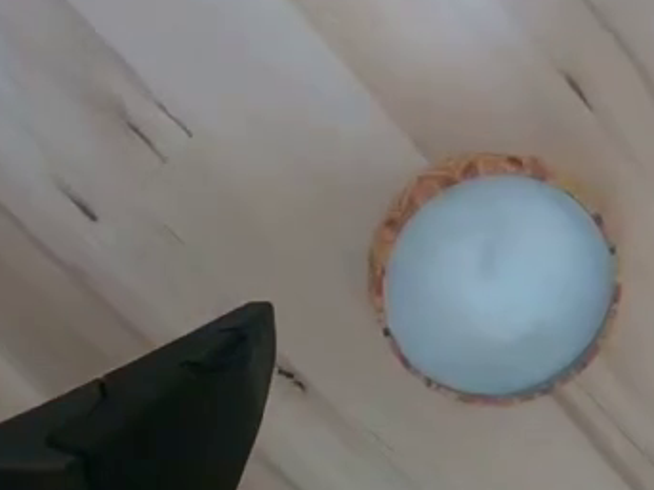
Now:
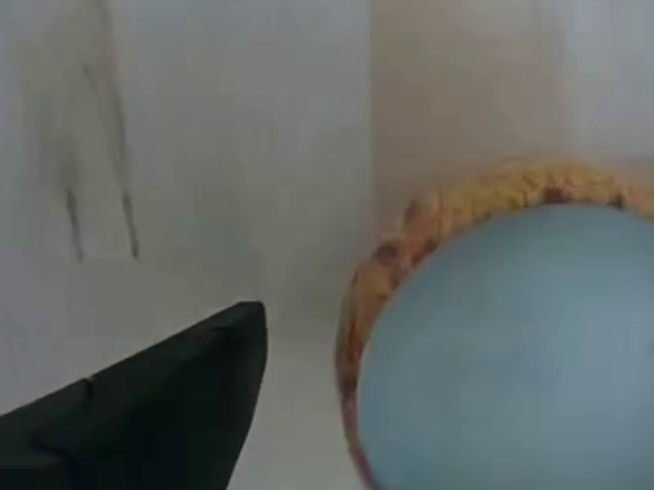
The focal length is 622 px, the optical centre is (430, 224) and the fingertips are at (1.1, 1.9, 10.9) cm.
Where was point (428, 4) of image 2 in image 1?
out of view
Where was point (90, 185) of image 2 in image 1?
[136, 111]
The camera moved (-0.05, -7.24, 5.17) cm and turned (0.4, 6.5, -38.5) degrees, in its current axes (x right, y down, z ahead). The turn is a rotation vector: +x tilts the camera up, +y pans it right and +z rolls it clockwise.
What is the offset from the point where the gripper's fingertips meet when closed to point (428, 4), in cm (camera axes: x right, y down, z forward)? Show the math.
Match in image 1: out of view, so can't triangulate
Depth: about 10.6 cm
Right of the camera = (x - centre x) * depth / focal length = (428 - 430) * 10.6 / 622 = 0.0 cm
Down from the camera = (y - centre y) * depth / focal length = (4 - 224) * 10.6 / 622 = -3.7 cm
Offset = (right, down, depth) - fingertips = (0.0, -3.7, 10.6) - (1.1, 1.9, 10.9) = (-1.1, -5.6, -0.3) cm
If I closed now, would that point be between the fingertips? no
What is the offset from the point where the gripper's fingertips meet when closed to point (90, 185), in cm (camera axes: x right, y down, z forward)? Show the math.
Match in image 1: (136, 111)
Lens distortion: small
Without the rotation = (136, 111) rotated by (-0.4, -6.5, 38.5) degrees = (194, -80)
Shift in y = -80 - 185 = -265 px
Pixels from centre = -80 - 224 = -304 px
Depth = (focal length * move down - pixels from centre * move ahead) / shift = (622 * (-7.24) - (-304) * 5.17) / (-265) = (-4503.28 - (-1571.68)) / (-265) = -2931.6 / (-265) = 11.1 cm
Right of the camera = (x - centre x) * depth / focal length = (90 - 430) * 11.1 / 622 = -6.1 cm
Down from the camera = (y - centre y) * depth / focal length = (185 - 224) * 11.1 / 622 = -0.7 cm
Offset = (right, down, depth) - fingertips = (-6.1, -0.7, 11.1) - (1.1, 1.9, 10.9) = (-7.2, -2.6, 0.2) cm
If I closed now, would that point be between the fingertips? no
